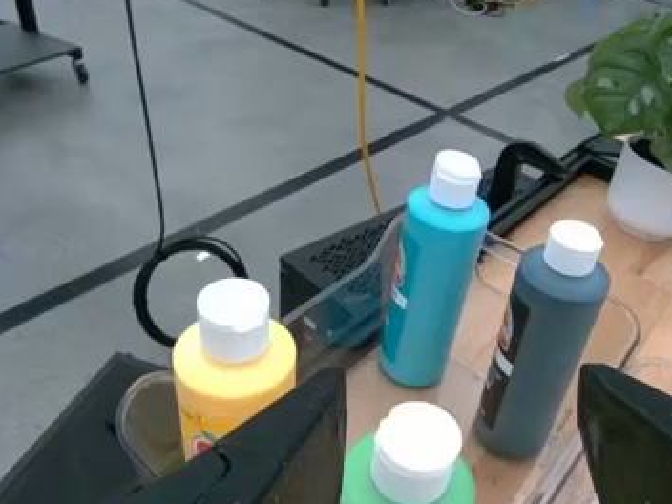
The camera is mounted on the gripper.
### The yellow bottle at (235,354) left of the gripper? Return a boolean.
True

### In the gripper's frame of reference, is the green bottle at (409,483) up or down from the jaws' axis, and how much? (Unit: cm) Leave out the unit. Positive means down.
+7.2

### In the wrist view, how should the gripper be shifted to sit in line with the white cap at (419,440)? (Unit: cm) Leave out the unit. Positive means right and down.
(-0.4, +5.9)

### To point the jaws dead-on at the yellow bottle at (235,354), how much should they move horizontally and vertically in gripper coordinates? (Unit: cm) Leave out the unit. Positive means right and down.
(-7.3, +5.2)

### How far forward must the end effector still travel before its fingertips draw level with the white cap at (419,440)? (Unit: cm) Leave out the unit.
6.9

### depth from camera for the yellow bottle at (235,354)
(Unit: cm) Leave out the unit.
23.3

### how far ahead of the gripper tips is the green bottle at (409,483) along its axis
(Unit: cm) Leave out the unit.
6.3

